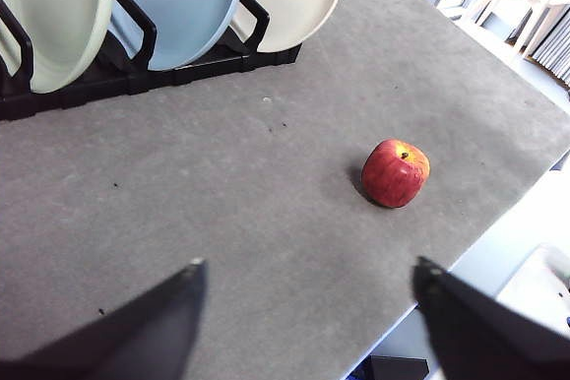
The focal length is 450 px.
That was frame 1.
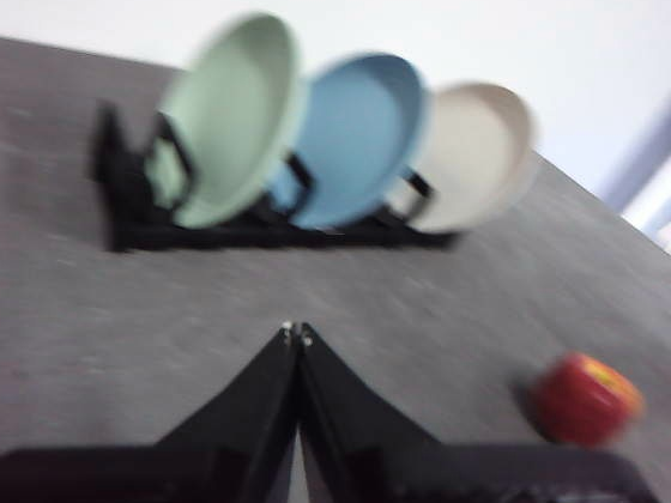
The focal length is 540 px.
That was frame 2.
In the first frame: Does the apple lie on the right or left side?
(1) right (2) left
(1) right
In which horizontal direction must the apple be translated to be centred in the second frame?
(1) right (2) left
(2) left
